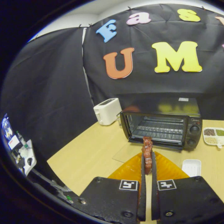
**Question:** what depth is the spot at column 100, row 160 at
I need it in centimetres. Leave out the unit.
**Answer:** 43.6

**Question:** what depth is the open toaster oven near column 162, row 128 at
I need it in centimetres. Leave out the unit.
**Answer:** 47.0

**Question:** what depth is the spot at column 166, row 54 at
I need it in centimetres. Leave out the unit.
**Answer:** 53.6

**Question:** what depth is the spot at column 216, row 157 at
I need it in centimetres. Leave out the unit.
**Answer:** 18.7

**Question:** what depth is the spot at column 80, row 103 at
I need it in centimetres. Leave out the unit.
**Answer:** 106.8

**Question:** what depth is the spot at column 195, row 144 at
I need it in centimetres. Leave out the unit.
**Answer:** 26.7

